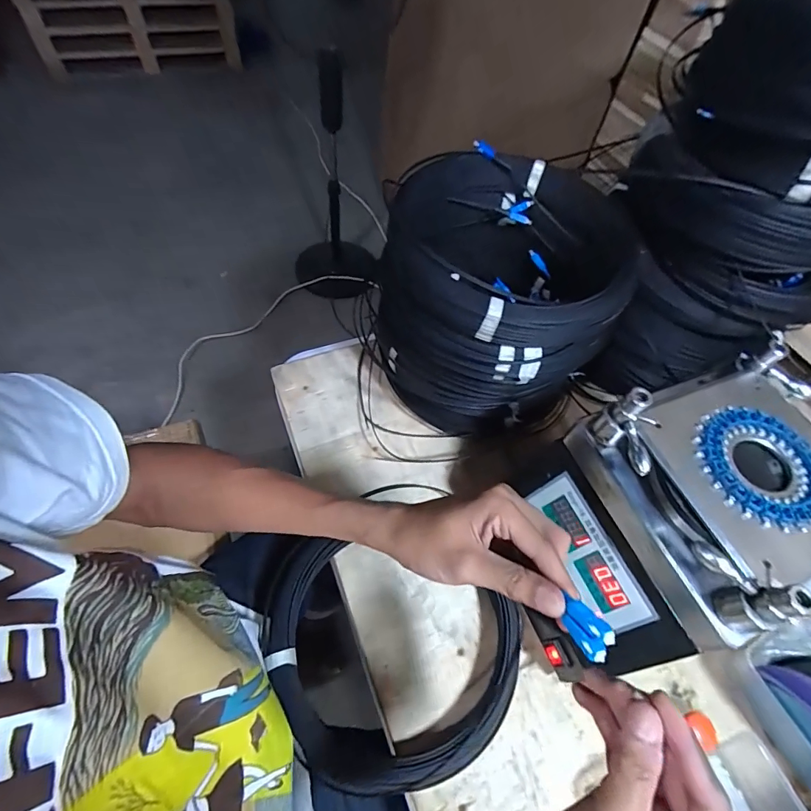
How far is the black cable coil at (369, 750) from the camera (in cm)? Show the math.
Opposite edges: (262, 654), (521, 654)
Physical span ~ 30.9 cm
Apparent span = 521 - 262 = 259 px
Focal length ~ 430 px
Depth = focal length * physical span / apparent span = 430 * 30.9 / 259 = 51.3 cm
